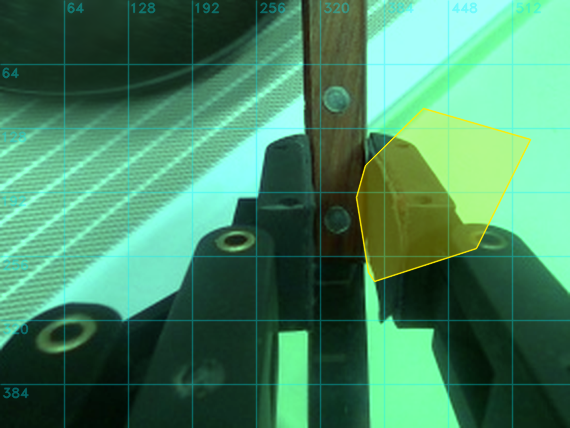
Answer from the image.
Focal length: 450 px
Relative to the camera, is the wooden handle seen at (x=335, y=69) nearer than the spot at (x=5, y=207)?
Yep
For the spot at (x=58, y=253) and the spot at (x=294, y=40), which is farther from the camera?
spot at (x=294, y=40)
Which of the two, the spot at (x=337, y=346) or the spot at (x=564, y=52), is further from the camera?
spot at (x=564, y=52)
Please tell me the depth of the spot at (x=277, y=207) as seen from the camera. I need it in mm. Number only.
83
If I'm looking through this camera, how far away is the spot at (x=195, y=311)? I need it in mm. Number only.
64
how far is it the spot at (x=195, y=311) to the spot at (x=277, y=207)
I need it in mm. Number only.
26
